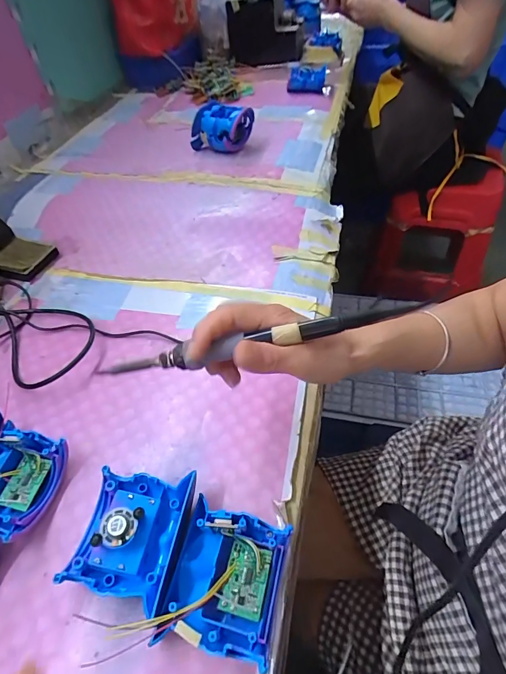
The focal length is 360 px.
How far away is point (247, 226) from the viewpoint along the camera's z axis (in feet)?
1.726

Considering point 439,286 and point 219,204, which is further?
point 439,286

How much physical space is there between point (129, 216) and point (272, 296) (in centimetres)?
27.6

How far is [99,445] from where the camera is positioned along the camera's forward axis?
351mm

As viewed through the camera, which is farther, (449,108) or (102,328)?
(449,108)

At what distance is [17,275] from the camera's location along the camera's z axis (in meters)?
0.502

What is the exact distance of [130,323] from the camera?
0.440 m

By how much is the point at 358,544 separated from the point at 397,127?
38.39 inches

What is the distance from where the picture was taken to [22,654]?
0.841ft

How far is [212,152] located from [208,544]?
62.7cm

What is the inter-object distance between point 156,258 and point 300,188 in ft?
0.838

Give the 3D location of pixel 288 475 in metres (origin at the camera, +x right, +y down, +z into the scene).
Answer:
(0.031, 0.123, 0.319)

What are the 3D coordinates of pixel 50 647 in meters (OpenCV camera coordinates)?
(-0.144, 0.222, 0.257)

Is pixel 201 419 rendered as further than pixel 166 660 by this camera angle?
Yes

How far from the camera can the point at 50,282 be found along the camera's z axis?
0.503 meters

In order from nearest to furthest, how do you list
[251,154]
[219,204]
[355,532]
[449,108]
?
[355,532], [219,204], [251,154], [449,108]

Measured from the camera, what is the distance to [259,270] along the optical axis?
49.1 cm

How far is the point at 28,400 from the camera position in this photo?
388 mm

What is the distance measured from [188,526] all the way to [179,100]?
3.133 ft

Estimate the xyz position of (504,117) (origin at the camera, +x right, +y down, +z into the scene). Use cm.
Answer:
(68.6, -59.8, 98.0)

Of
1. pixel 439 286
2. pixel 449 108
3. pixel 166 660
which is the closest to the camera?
pixel 166 660

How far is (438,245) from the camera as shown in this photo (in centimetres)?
152.2

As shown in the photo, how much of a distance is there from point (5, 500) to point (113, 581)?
12.1cm
